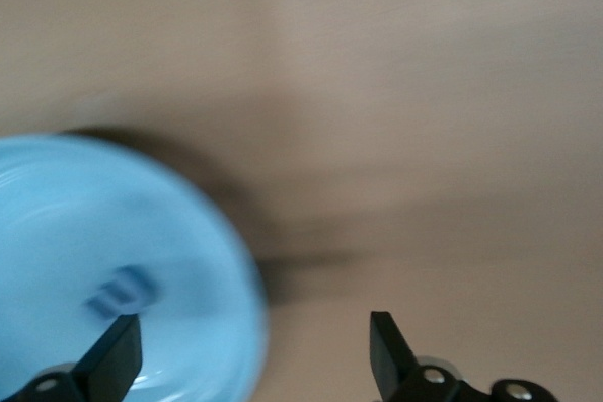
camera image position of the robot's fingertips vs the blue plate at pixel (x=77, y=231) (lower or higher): lower
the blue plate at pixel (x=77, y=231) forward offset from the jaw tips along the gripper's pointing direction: 4.5 centimetres
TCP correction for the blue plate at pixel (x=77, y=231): 9.8 centimetres left; 2.7 centimetres up
